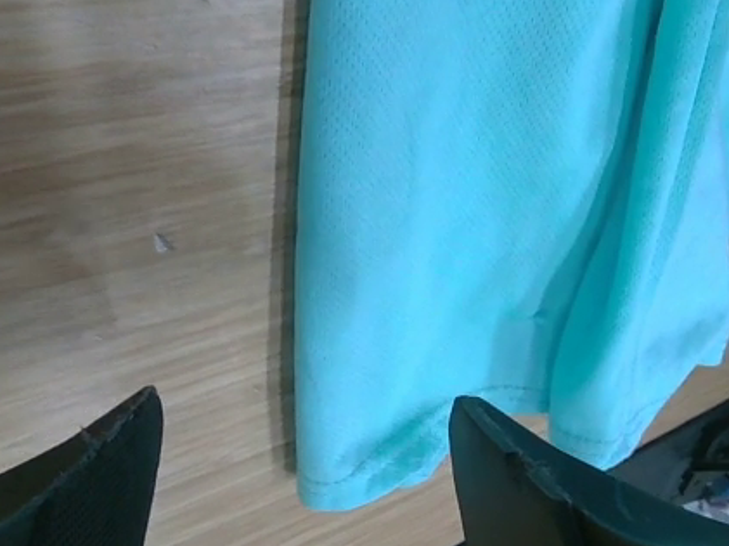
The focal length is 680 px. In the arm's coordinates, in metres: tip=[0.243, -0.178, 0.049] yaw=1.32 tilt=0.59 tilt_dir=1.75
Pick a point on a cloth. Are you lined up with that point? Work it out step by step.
Cloth: at (553, 85)
Going straight down, the gripper lands at: (232, 311)
Offset right in the image ~ 0.084 m
Offset up in the image ~ 0.049 m
Image right, in the arm's axes = (cos(yaw), sin(yaw)) = (cos(1.32), sin(1.32)) = (0.248, 0.969)
Image up, in the arm's axes = (-sin(yaw), cos(yaw)) = (-0.969, 0.248)
Move = offset right * image right + offset up * image up = 0.084 * (0.248, 0.969) + 0.049 * (-0.969, 0.248) = (-0.027, 0.094) m
Goal = tip + move = (0.243, -0.178) + (-0.027, 0.094) = (0.216, -0.084) m
Distance to move = sqrt((-0.027)**2 + 0.094**2) = 0.098 m
Lined up (within 0.02 m)? 0.098 >= 0.02, so no
